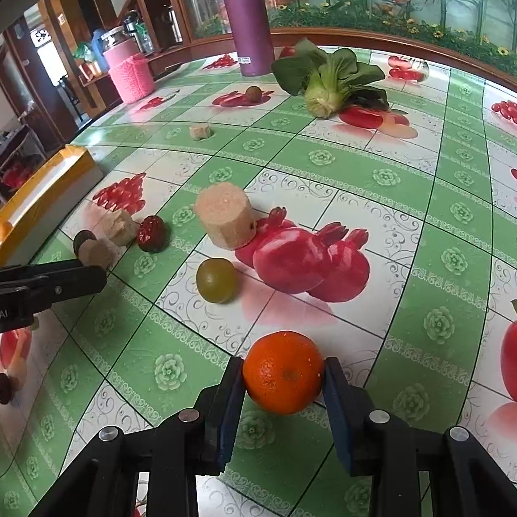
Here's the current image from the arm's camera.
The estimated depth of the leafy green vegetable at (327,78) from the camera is 8.7 in.
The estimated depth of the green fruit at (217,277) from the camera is 5.7 in.
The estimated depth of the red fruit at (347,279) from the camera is 6.1 in.
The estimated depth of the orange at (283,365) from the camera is 4.0 in.
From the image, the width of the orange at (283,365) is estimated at 1.3 in.
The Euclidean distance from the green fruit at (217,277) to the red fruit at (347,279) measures 2.9 in.
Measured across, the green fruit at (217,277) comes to 0.9 in.
